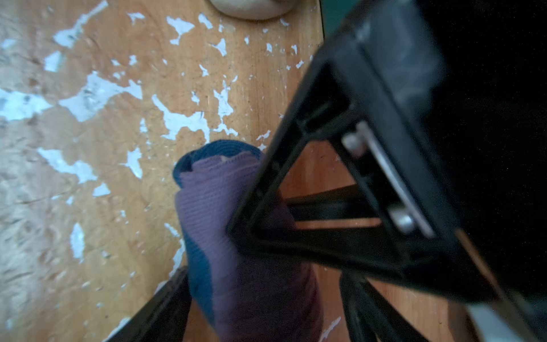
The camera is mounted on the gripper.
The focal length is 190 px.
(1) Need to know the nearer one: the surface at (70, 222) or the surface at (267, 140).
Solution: surface at (70, 222)
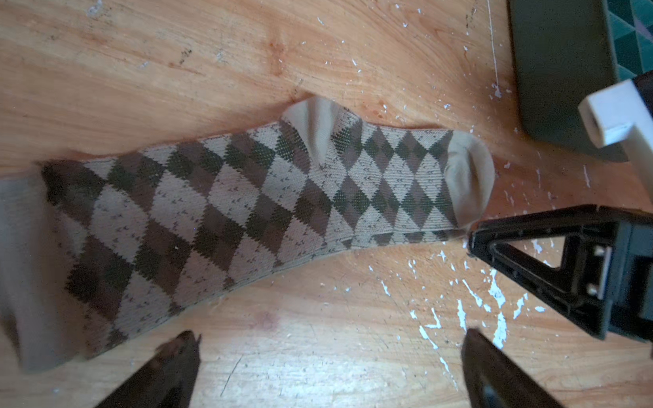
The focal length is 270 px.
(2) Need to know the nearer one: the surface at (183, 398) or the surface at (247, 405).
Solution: surface at (183, 398)
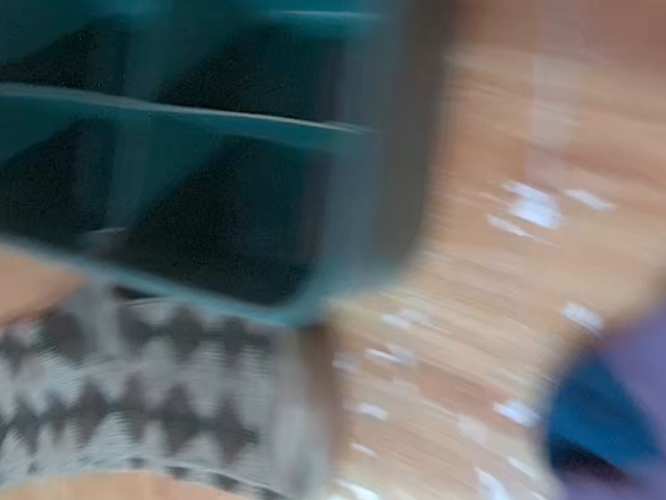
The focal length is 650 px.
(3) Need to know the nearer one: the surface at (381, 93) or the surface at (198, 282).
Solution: surface at (381, 93)
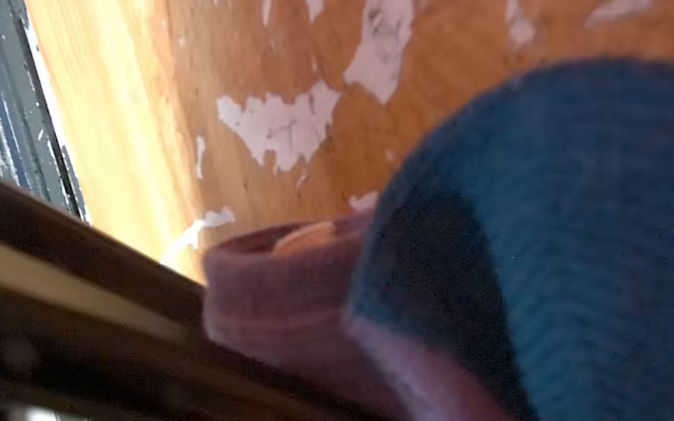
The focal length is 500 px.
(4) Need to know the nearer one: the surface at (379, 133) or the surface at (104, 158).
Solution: surface at (379, 133)
